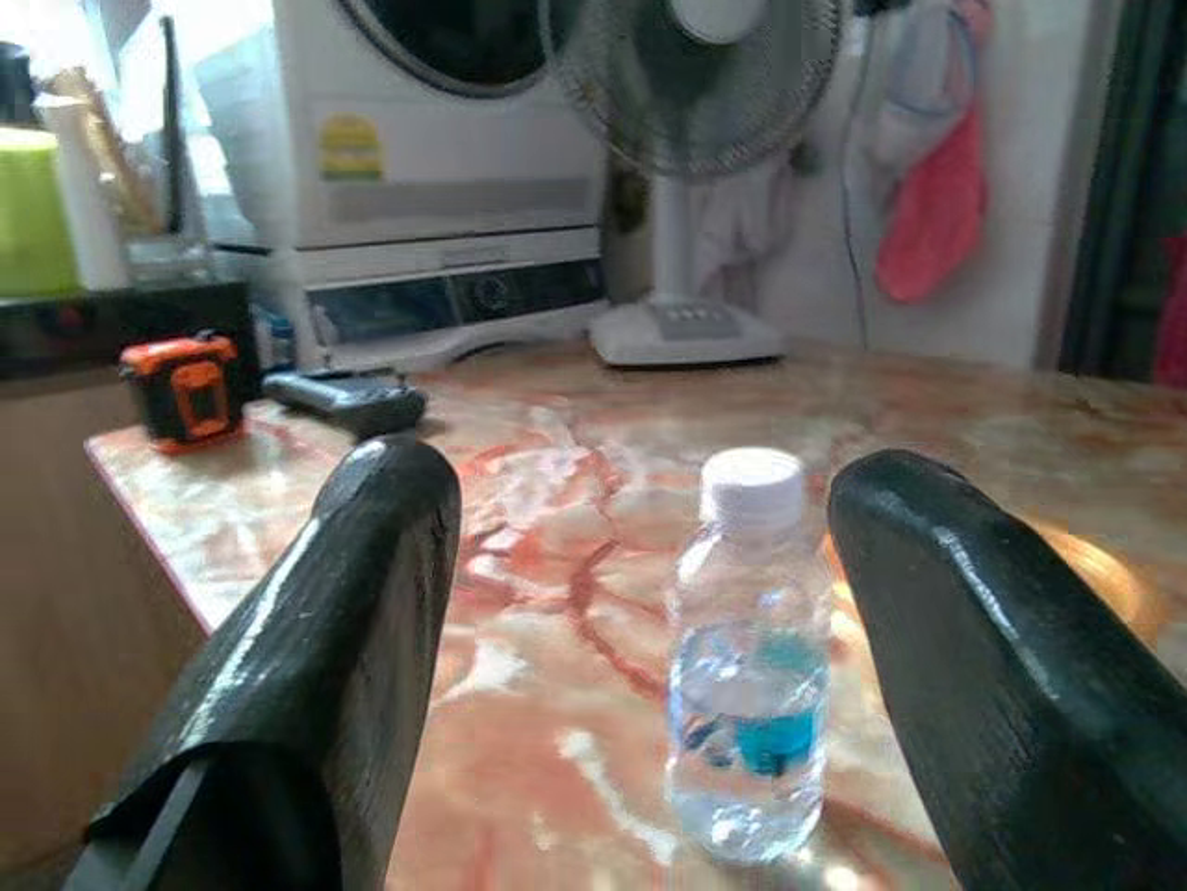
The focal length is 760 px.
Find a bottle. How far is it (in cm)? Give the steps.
Location: (746, 658)
Edge pixels: (672, 657), (829, 657)
Apparent size = 829 - 672 = 157 px
Physical size ≈ 4.9 cm
Depth = focal length × physical size / apparent size = 760 × 4.9 / 157 = 23.7 cm
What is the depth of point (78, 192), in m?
0.946
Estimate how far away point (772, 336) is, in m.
0.905
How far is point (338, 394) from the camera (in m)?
0.704
